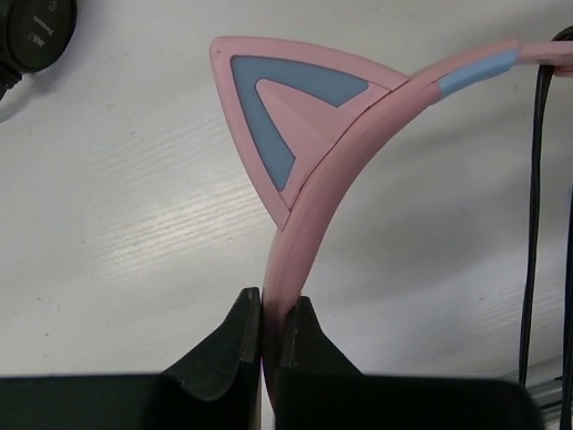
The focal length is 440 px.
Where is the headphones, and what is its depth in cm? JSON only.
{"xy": [17, 24], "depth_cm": 26.2}
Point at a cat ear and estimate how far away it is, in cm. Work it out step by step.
Pixel: (290, 96)
Opposite edges: (213, 41), (334, 144)
Apparent span = √((334 - 213)² + (144 - 41)²) = 159 px
Actual span ≈ 4.2 cm
Distance from the camera = focal length · actual span / apparent span = 440 · 4.2 / 159 = 11.6 cm
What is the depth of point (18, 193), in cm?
32.6
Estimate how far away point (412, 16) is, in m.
0.30
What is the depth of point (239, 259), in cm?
32.3
